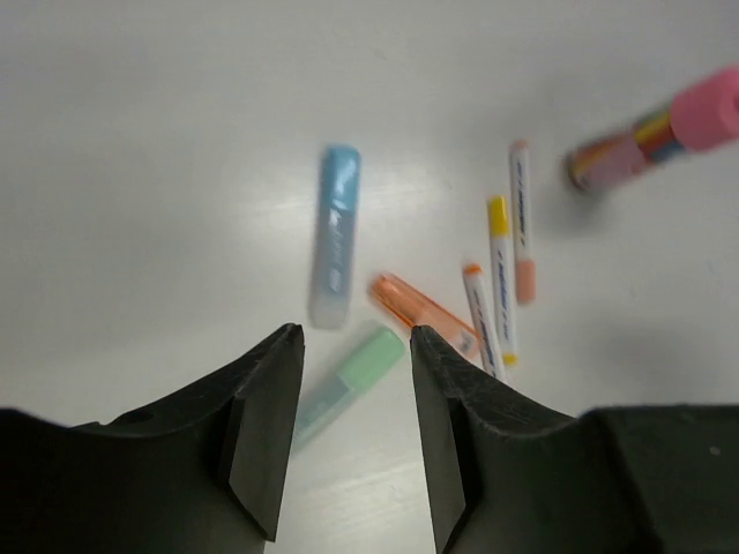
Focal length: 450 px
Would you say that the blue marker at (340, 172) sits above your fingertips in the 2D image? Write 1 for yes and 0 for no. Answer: 1.
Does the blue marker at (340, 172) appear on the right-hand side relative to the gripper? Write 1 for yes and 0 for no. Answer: 0
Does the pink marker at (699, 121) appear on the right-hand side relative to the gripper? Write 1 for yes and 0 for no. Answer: 1
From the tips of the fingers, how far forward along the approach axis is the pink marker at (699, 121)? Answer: 5.9 inches in the pointing direction.
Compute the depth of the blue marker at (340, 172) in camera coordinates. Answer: About 11.3 inches from the camera.
